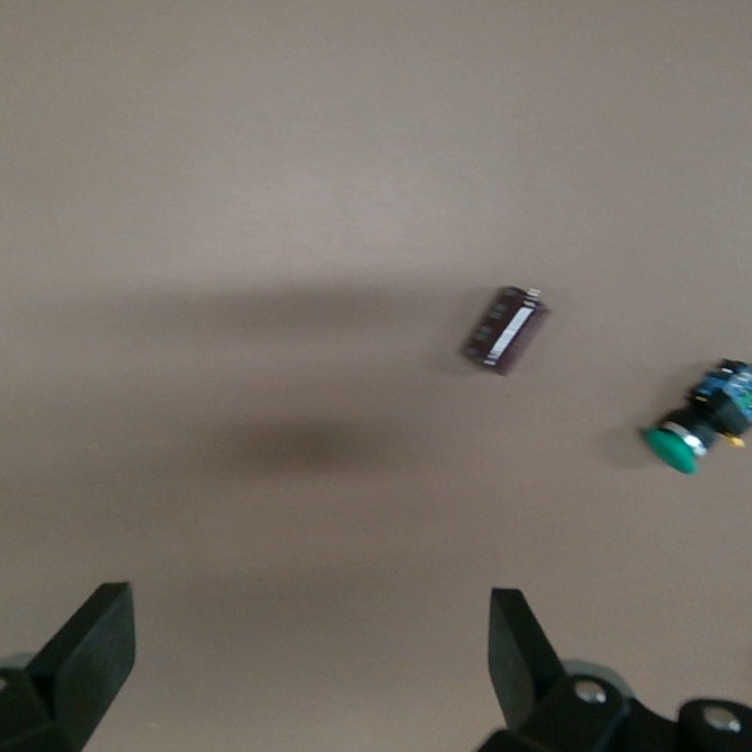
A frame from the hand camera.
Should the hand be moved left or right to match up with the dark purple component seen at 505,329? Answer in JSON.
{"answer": "right"}
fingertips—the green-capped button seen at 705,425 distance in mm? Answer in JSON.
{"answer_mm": 335}
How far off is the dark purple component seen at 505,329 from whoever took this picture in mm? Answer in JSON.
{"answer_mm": 374}
